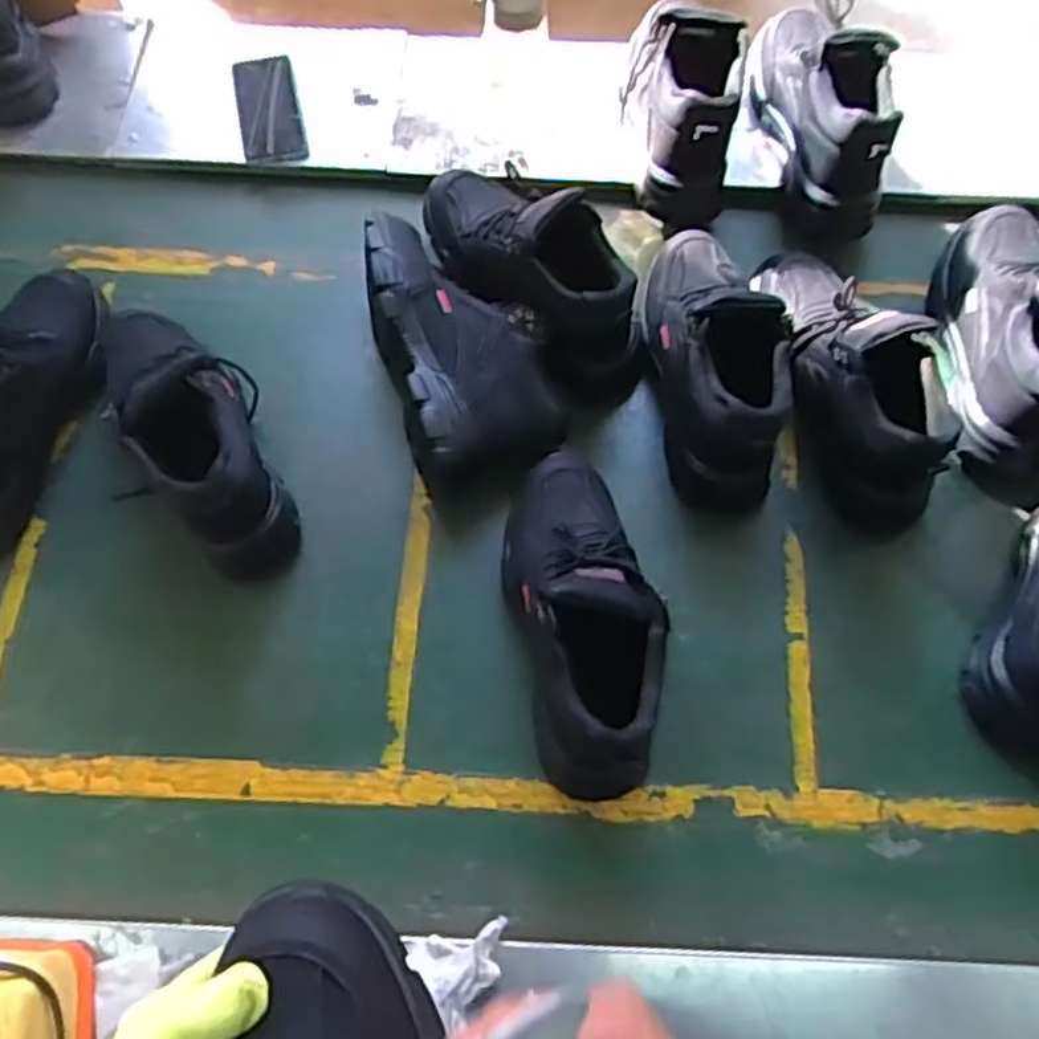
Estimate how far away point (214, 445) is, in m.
0.769
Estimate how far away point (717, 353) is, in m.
0.839
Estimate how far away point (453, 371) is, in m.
0.835
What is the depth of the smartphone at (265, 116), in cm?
106.7
